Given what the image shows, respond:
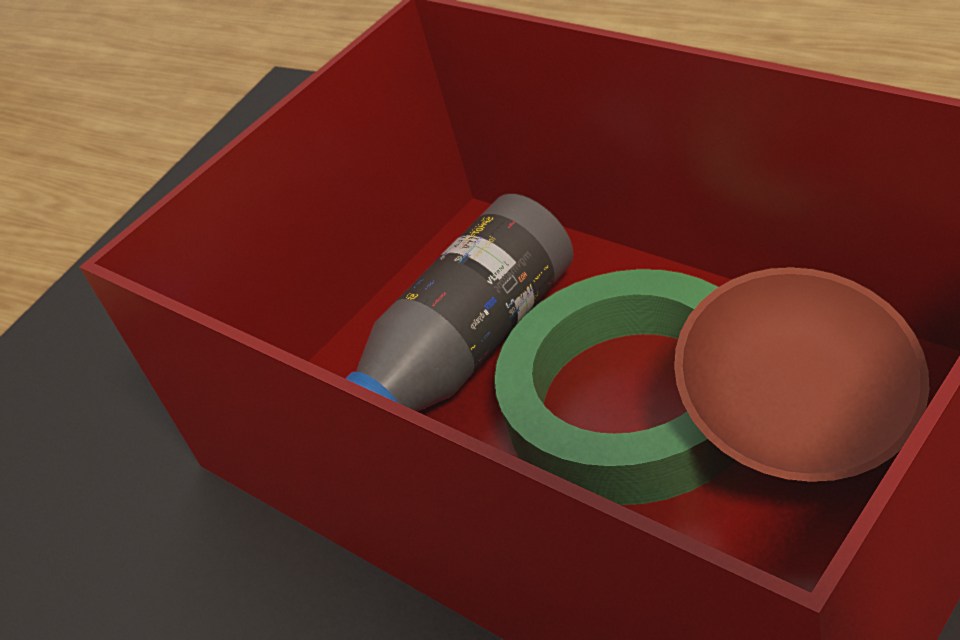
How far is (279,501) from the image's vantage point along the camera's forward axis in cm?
50.0

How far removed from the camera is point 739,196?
19.83 inches

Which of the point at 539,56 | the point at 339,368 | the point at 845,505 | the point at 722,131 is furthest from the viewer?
the point at 339,368

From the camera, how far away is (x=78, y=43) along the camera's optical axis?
2.30 m

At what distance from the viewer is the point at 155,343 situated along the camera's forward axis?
46.3 cm

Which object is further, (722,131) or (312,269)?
(312,269)

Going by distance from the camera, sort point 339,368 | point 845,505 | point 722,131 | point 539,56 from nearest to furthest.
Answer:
point 845,505 < point 722,131 < point 539,56 < point 339,368

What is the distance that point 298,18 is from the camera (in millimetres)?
2175

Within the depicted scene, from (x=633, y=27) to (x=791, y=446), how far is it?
154.8 centimetres

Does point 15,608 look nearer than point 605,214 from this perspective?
Yes

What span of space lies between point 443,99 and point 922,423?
1.070 ft

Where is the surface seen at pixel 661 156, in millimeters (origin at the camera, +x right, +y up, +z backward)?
(77, 69, -517)

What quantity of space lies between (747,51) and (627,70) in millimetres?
1364

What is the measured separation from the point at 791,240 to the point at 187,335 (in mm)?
245

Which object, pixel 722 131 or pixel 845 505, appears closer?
pixel 845 505

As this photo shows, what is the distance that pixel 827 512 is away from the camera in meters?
0.45

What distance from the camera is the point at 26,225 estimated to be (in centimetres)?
189.3

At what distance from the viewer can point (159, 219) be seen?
18.73 inches

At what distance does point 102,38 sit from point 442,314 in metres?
1.99

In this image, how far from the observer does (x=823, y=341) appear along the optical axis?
466 mm

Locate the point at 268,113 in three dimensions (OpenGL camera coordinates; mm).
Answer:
(-88, 86, -506)

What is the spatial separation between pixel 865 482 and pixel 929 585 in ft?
0.27

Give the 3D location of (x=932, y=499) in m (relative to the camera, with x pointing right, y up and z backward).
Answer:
(0.127, -0.050, -0.341)
